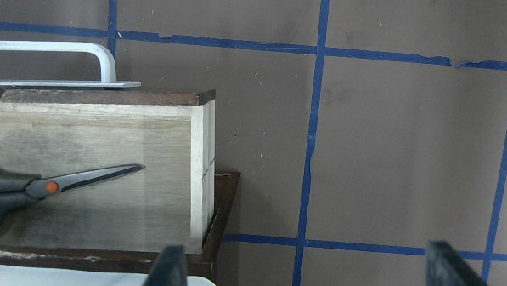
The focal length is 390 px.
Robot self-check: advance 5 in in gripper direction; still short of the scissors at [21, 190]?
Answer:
Yes.
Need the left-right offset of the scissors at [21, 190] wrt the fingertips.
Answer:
Estimate: 23.0 cm to the left.
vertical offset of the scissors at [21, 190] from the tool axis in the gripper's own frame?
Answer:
The gripper should go 2.9 cm down.
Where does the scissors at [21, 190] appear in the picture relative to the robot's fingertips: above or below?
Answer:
The scissors at [21, 190] appears above the robot's fingertips in the picture.
